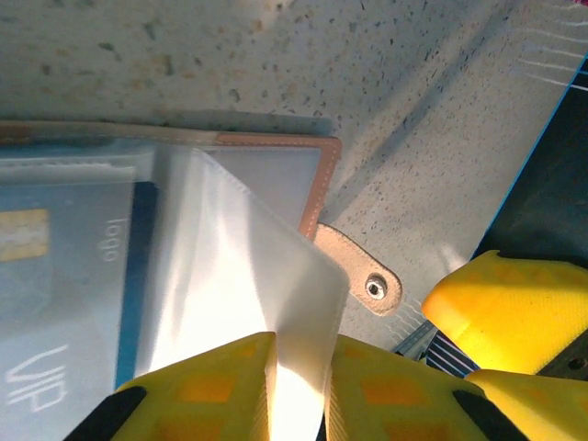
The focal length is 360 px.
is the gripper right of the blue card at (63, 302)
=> Yes
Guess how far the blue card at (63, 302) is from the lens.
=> 8.1 centimeters.
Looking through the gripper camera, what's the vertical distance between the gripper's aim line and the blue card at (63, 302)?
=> 1.9 centimeters up in the wrist view.
